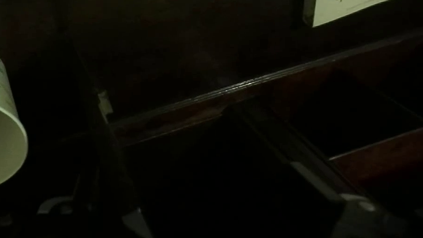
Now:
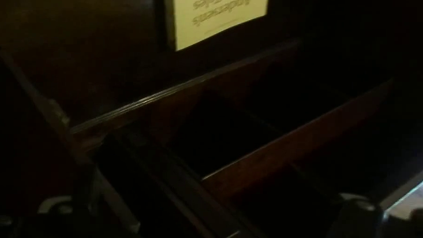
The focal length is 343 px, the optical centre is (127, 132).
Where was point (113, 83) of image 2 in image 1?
[240, 58]
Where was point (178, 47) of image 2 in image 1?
[314, 23]
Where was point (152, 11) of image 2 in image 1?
out of view
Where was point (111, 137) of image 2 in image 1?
[230, 110]
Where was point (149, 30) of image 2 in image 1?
[285, 5]
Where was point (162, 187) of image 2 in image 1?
[283, 162]
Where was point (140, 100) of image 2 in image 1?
[264, 76]
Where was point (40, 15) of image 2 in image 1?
out of view
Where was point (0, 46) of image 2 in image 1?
[146, 18]
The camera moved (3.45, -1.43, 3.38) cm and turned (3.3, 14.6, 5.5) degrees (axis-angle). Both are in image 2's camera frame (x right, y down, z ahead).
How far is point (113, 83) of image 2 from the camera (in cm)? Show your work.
Same point in image 1: (240, 58)
Lens distortion: small
With the camera's turn undone = (240, 58) rotated by (-3.3, -14.6, -5.5) degrees = (142, 76)
Parallax in x = 142 - 113 = 29 px
Pixels from centre = 142 - 127 = 15 px
Depth = (focal length * move right - pixels from centre * move ahead) / parallax = (343 * 3.45 - 15 * 3.38) / 29 = (1183.35 - 50.7) / 29 = 1132.65 / 29 = 39.1 cm
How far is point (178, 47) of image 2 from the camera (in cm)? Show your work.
Same point in image 1: (314, 23)
Lens distortion: small
With the camera's turn undone = (314, 23) rotated by (-3.3, -14.6, -5.5) degrees = (202, 42)
Parallax in x = 202 - 178 = 24 px
Pixels from centre = 202 - 127 = 75 px
Depth = (focal length * move right - pixels from centre * move ahead) / parallax = (343 * 3.45 - 75 * 3.38) / 24 = (1183.35 - 253.5) / 24 = 929.85 / 24 = 38.7 cm
